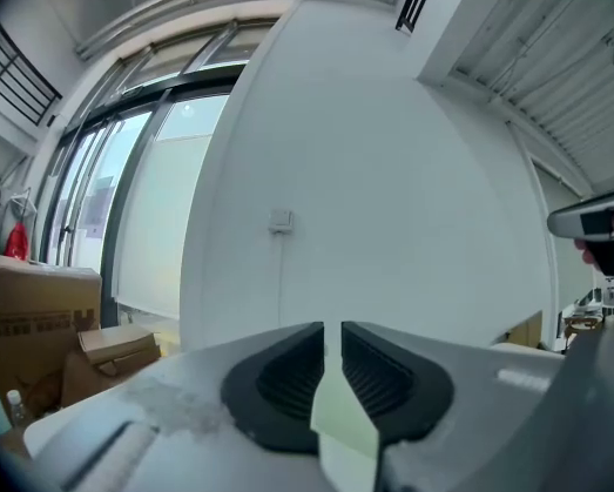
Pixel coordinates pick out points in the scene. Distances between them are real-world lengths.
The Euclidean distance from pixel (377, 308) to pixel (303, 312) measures 27.0 cm.
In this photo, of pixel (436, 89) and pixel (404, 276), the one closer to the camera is pixel (404, 276).
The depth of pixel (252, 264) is 63.8 cm.
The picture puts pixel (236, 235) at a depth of 65.4 cm.
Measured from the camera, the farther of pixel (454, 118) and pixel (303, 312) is pixel (454, 118).
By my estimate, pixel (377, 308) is 60.5 cm from the camera.
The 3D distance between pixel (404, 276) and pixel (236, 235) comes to 66.0 cm.
